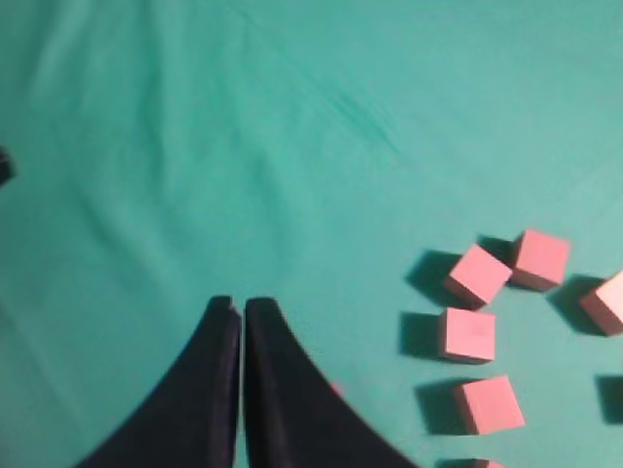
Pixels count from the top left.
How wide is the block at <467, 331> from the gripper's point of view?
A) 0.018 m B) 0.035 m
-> B
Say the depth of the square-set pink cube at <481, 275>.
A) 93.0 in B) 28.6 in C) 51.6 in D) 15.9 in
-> D
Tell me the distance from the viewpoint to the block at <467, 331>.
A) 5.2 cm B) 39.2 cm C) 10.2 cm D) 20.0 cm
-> B
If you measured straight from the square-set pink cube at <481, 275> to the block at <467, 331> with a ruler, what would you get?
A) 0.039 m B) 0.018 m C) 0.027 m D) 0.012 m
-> A
